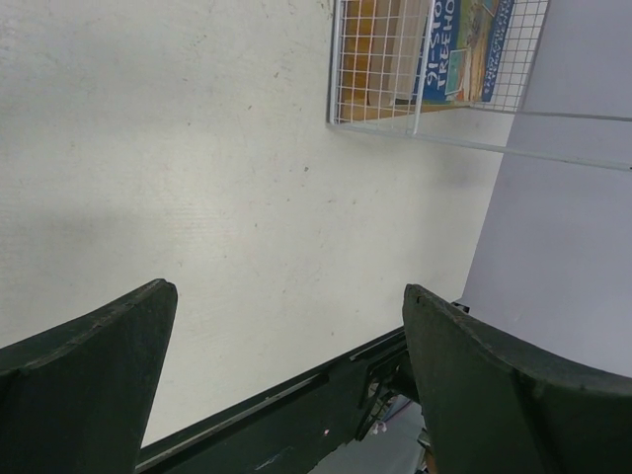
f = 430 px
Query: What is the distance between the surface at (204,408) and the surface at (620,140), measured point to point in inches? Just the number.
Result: 30.7
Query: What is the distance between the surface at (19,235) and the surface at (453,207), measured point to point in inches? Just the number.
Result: 23.8
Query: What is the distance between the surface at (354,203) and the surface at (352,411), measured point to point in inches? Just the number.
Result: 12.5
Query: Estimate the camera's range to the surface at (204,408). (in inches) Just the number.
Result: 14.2
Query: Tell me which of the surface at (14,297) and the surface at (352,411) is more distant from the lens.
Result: surface at (352,411)
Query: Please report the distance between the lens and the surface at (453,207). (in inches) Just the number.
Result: 27.0
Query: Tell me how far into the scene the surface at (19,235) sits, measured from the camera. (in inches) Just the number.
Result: 8.3
